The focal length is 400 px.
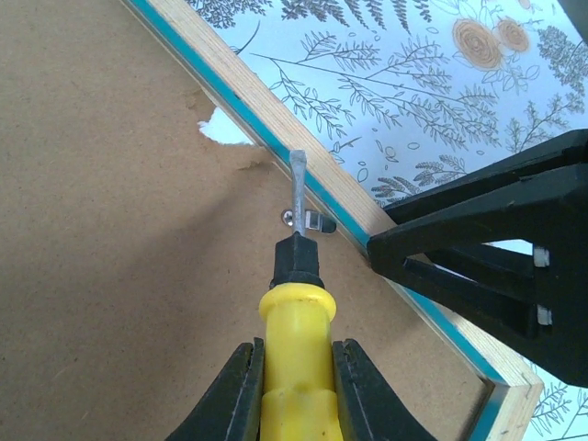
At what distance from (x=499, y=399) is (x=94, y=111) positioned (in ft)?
0.65

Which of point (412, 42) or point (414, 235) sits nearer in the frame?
point (414, 235)

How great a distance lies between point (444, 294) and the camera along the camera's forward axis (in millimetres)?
147

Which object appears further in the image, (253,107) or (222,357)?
(253,107)

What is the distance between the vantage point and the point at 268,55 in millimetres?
195

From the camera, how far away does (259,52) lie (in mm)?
194

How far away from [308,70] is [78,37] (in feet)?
0.34

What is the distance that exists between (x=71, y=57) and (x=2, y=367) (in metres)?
0.11

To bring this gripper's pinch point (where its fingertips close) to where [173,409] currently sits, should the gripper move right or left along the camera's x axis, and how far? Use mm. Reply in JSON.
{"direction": "left", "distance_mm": 39}

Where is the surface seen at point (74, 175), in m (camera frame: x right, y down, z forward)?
(-0.076, -0.016, 0.136)

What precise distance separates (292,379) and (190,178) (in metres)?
0.10

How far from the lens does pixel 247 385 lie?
0.233ft

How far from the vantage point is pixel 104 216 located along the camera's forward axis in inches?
5.32

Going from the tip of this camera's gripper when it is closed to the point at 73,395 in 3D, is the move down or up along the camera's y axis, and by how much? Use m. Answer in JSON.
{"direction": "down", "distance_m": 0.018}

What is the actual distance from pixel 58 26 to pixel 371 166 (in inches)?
5.75

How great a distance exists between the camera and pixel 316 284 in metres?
0.10

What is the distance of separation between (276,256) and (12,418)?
0.284 feet

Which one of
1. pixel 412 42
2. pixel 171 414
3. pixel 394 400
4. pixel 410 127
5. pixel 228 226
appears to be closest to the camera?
pixel 394 400

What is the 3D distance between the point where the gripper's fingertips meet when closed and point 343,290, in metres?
0.07

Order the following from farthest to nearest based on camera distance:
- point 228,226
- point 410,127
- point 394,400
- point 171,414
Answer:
point 410,127 → point 228,226 → point 171,414 → point 394,400

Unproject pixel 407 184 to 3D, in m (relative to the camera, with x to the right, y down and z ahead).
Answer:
(0.057, -0.018, 0.202)

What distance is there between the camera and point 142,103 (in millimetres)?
153

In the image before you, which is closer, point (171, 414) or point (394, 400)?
point (394, 400)

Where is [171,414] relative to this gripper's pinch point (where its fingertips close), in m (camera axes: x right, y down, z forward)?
(-0.040, 0.027, 0.029)

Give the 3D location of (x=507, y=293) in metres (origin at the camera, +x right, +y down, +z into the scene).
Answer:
(0.076, 0.026, 0.141)

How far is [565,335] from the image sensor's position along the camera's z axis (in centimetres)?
11.7

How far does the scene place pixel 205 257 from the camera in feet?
0.47
